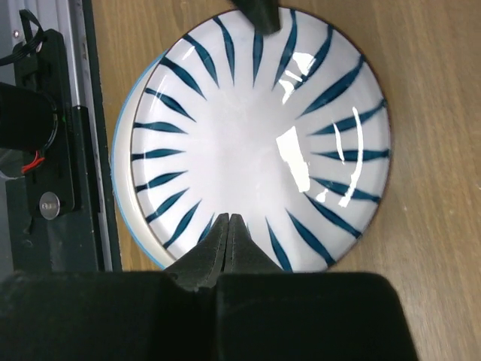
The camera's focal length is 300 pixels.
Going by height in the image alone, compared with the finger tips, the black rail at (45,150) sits higher.
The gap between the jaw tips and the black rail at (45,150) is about 10.7 inches.
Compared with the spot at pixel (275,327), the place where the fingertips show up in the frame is higher.
